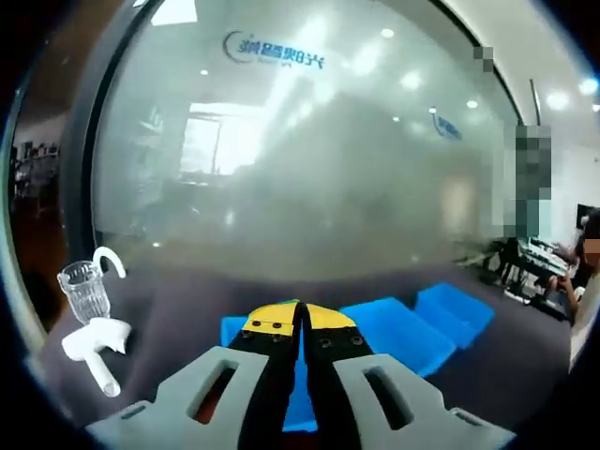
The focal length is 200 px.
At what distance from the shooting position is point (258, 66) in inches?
12.82

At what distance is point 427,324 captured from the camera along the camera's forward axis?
234 millimetres

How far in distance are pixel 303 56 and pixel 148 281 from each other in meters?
0.596

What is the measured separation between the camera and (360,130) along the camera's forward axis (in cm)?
43.5

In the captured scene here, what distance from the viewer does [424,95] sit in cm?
47.9

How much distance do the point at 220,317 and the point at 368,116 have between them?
0.533 m

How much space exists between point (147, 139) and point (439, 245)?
3.170 feet

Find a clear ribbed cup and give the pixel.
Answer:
(85, 291)

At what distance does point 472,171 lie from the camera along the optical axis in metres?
0.661

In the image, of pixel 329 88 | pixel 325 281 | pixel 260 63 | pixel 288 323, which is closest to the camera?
pixel 288 323

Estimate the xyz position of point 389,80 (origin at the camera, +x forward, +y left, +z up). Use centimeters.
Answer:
(42.7, -23.6, 38.6)

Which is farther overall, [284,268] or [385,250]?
[385,250]

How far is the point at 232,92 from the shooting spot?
0.326m

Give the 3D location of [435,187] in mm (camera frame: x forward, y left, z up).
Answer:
(572, -442, 100)

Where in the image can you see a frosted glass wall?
(309, 169)

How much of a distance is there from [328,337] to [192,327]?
0.271 metres

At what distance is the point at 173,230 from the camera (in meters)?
0.354

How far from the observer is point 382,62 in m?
0.408

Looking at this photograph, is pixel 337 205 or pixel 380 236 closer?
pixel 337 205
